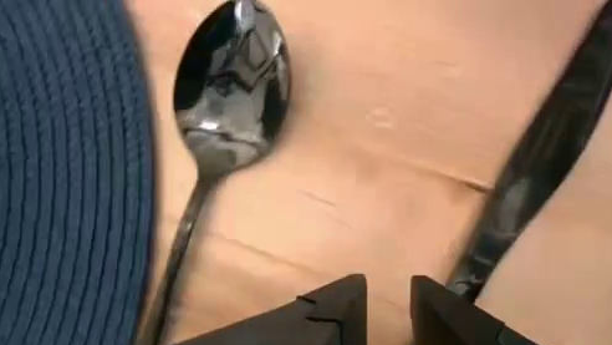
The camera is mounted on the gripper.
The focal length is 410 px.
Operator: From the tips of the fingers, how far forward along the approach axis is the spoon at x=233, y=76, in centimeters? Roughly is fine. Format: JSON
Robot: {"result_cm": 5}
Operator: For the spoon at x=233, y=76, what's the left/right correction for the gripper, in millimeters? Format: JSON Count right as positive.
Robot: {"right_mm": -51}
